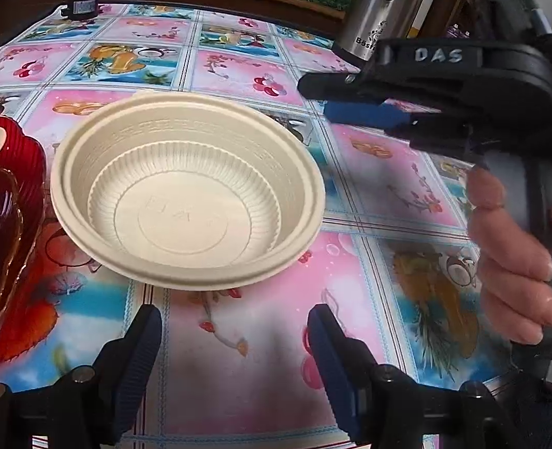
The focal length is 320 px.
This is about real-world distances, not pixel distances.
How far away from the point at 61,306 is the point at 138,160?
0.103 m

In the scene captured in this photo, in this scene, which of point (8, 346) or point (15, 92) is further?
point (15, 92)

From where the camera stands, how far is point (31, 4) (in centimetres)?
77.1

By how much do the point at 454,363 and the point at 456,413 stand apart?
0.148 m

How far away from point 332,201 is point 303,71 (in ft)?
0.881

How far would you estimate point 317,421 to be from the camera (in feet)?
0.442

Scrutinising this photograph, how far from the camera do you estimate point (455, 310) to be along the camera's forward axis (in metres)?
0.214

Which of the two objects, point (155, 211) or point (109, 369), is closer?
point (109, 369)

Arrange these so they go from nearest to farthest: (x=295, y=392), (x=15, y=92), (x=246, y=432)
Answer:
1. (x=246, y=432)
2. (x=295, y=392)
3. (x=15, y=92)

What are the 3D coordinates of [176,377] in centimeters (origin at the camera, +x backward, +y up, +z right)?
(-12.9, -7.1, -4.4)

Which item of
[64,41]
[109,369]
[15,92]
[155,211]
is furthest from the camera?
[64,41]

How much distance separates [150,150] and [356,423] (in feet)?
0.621

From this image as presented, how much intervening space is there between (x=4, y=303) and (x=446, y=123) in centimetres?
25.3

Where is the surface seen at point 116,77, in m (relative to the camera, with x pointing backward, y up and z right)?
(-0.279, 0.157, -0.163)

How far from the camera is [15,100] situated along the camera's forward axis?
0.216m

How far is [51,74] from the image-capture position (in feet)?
0.844

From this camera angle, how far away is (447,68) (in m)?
0.104

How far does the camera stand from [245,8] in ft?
3.479

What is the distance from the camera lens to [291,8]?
3.571 feet

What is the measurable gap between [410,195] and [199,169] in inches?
7.98

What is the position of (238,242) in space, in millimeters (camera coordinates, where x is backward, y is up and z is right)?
(-184, -10, -22)

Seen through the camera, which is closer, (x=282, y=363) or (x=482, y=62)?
(x=482, y=62)

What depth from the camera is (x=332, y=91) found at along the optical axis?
168 mm
